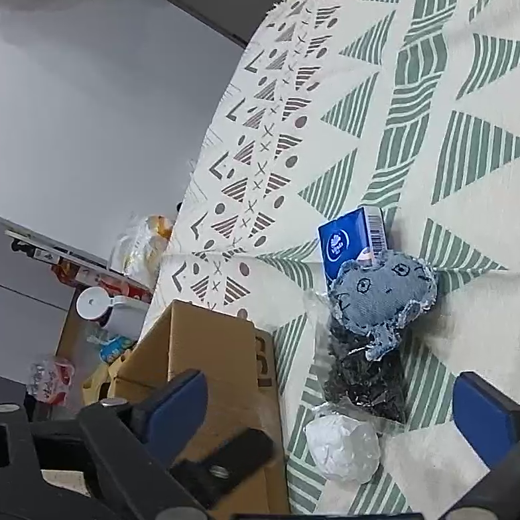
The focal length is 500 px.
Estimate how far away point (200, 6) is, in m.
1.55
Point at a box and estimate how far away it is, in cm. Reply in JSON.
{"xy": [355, 235], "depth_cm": 31.9}
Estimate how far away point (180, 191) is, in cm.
161.2
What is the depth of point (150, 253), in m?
1.37
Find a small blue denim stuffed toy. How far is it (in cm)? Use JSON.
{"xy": [374, 298], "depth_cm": 28.2}
